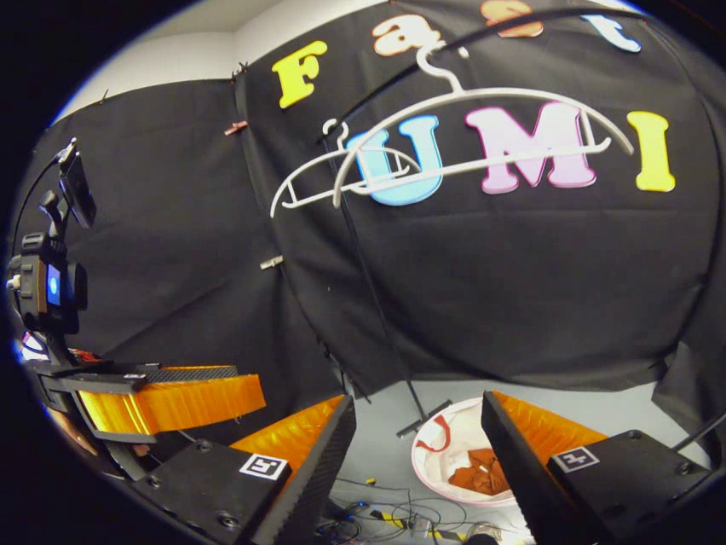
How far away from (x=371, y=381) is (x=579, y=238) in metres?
1.260

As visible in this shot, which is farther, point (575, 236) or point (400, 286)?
point (400, 286)

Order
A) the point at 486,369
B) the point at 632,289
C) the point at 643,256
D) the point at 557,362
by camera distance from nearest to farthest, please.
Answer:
1. the point at 643,256
2. the point at 632,289
3. the point at 557,362
4. the point at 486,369

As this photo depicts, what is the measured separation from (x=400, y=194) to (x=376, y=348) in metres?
0.846

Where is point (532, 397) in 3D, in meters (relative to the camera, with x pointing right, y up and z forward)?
(0.764, -0.677, 0.971)

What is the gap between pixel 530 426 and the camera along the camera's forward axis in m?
0.085

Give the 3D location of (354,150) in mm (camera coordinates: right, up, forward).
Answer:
(-15, 163, 295)

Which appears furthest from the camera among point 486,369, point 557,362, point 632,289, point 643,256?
point 486,369

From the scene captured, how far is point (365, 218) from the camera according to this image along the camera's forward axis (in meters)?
0.944

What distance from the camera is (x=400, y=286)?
1025mm

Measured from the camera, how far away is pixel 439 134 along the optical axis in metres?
0.693

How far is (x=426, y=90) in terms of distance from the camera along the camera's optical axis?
64.1cm

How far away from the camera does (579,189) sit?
1.809ft

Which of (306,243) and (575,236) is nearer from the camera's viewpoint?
(575,236)

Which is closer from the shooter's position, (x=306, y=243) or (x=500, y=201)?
(x=500, y=201)

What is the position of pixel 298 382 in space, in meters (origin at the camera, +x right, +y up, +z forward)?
(-0.355, -0.635, 1.289)

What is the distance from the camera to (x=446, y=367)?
120.1 cm

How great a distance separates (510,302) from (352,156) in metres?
0.808

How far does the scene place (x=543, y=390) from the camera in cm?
98.2

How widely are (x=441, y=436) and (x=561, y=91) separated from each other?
120.1cm

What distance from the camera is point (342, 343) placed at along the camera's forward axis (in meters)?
1.273

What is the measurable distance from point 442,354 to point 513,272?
1.859 feet

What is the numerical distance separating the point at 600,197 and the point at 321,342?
135.4cm
